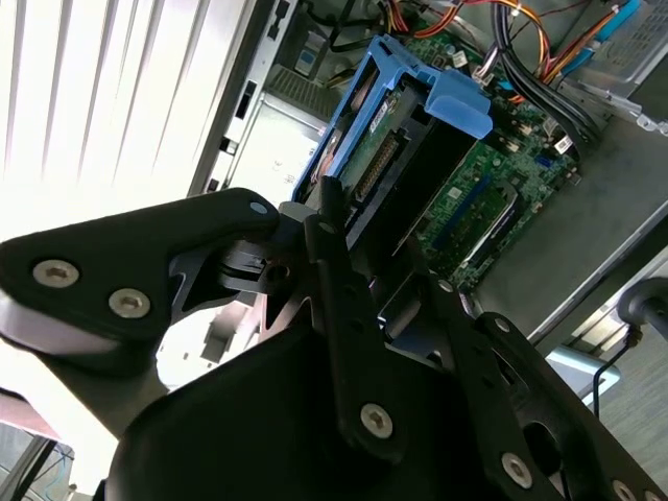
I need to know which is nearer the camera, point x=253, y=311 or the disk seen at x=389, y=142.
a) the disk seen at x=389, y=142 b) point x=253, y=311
a) the disk seen at x=389, y=142

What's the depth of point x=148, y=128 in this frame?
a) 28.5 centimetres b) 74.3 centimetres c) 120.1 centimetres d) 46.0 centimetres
d) 46.0 centimetres

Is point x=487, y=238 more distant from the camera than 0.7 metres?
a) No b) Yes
a) No

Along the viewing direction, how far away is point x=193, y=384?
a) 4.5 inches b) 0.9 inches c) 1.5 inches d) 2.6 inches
d) 2.6 inches

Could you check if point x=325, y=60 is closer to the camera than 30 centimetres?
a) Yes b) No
b) No

